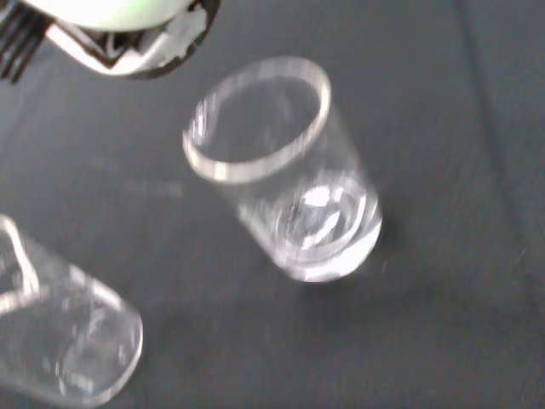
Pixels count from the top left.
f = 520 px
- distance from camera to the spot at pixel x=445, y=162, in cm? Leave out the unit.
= 29
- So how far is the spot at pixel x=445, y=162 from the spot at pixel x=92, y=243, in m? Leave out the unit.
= 0.24
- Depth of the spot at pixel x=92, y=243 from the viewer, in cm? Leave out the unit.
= 37
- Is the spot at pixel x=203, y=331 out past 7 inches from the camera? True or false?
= True.
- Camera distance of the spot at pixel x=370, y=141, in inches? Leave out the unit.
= 13
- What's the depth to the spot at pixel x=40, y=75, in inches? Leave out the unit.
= 23
